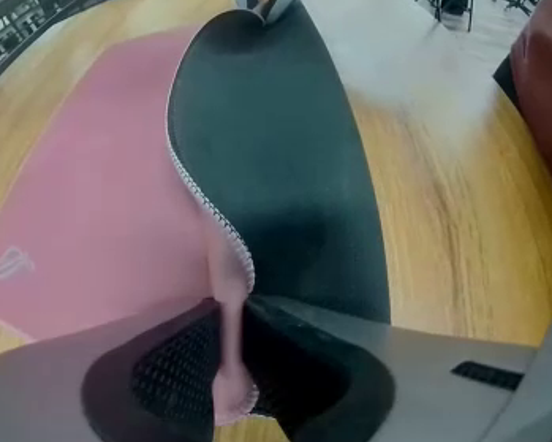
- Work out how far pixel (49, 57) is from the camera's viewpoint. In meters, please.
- roughly 0.288 m
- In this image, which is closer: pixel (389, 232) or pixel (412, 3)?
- pixel (389, 232)
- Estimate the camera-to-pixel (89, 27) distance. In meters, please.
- roughly 0.329 m
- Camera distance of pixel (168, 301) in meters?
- roughly 0.129 m
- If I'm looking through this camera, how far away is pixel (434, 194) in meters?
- roughly 0.142 m
